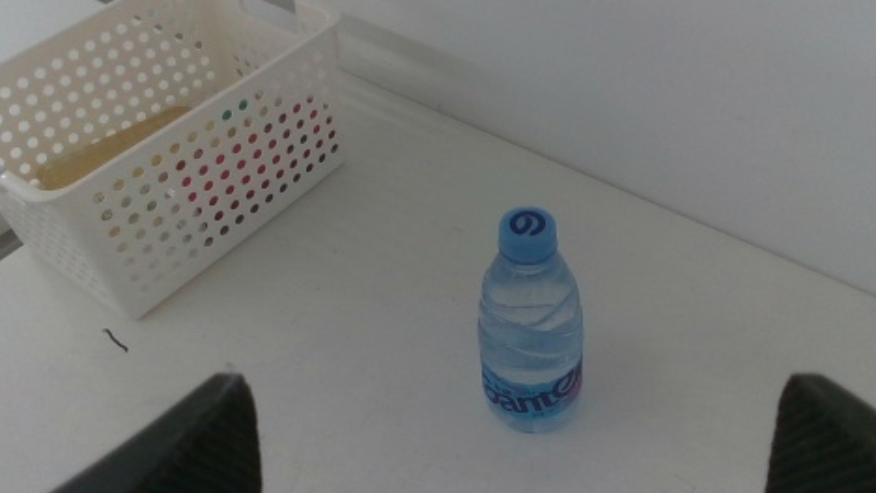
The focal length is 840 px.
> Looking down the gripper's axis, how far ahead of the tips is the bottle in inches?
Around 12.5 in
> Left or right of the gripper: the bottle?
Right
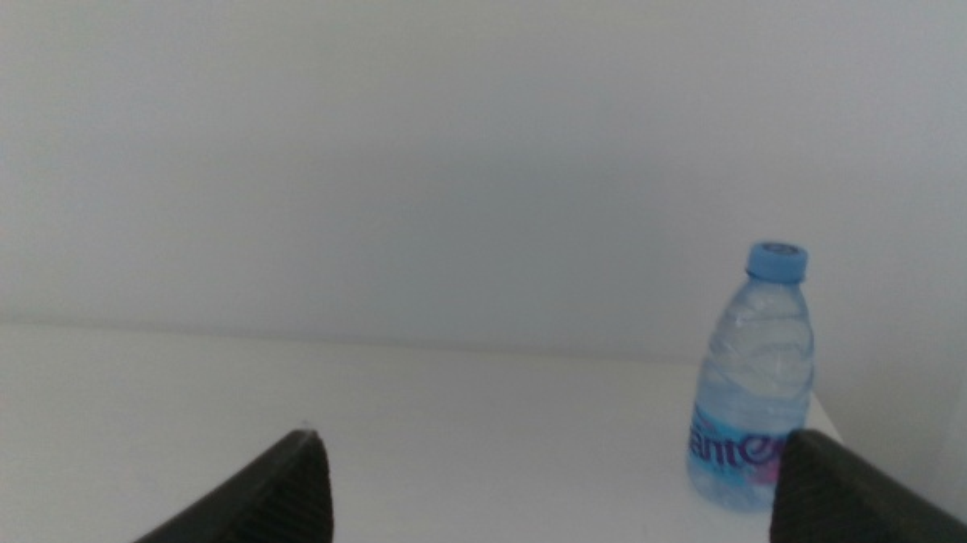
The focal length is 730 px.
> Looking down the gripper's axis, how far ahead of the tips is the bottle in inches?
Around 10.9 in
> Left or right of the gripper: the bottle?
Right
